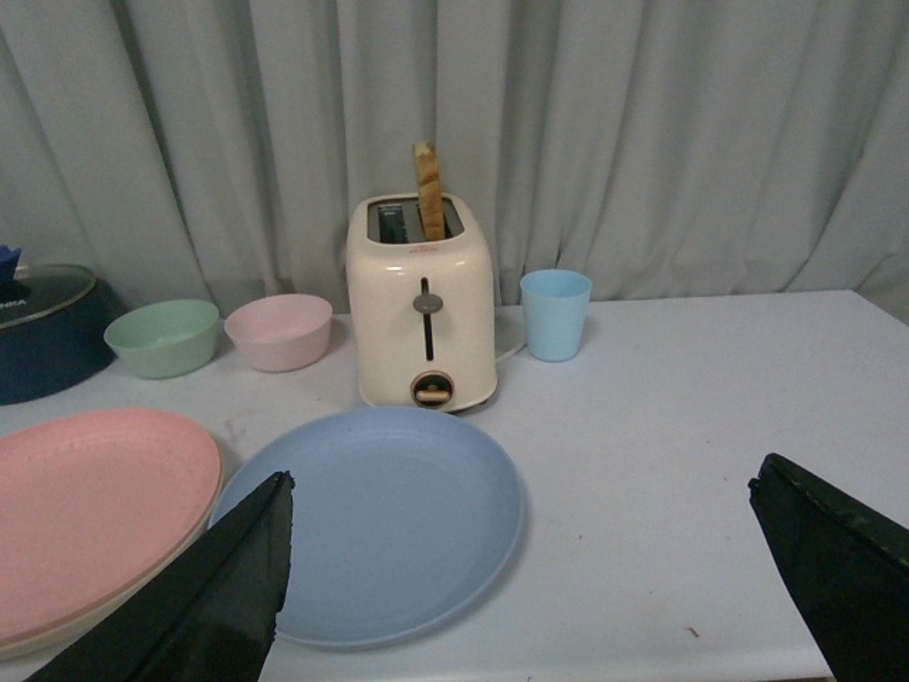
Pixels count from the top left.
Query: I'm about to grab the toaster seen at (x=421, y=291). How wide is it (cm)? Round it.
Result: 13 cm
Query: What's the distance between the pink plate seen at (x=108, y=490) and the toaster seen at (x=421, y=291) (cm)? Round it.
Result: 31 cm
